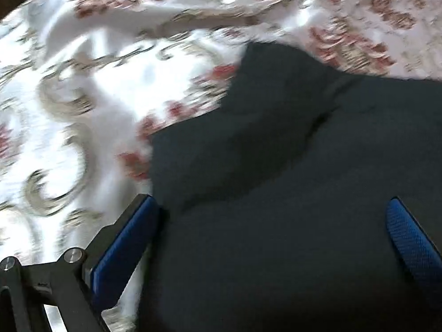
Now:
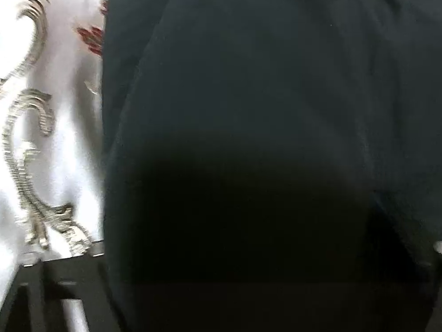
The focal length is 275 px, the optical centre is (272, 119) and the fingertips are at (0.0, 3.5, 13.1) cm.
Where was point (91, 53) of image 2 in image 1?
[136, 181]
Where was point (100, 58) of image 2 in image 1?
[144, 185]
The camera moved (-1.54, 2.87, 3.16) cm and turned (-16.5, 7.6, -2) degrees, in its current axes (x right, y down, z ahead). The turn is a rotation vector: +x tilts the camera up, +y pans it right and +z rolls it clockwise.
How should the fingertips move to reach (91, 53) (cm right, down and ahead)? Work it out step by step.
Match in image 1: (136, 181)
Lens distortion: too large to triangulate
Estimated depth ≈ 13.9 cm
Right of the camera ≈ -11.2 cm
Down from the camera ≈ -4.1 cm
From the fingertips = (right, down, depth) - fingertips = (-11.2, -4.1, 13.9) - (0.0, 3.5, 13.1) = (-11.2, -7.6, 0.8) cm
Between the fingers? no
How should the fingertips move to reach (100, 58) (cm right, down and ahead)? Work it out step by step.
Match in image 1: (144, 185)
Lens distortion: too large to triangulate
Estimated depth ≈ 14.3 cm
Right of the camera ≈ -10.7 cm
Down from the camera ≈ -3.8 cm
From the fingertips = (right, down, depth) - fingertips = (-10.7, -3.8, 14.3) - (0.0, 3.5, 13.1) = (-10.7, -7.3, 1.2) cm
Between the fingers? no
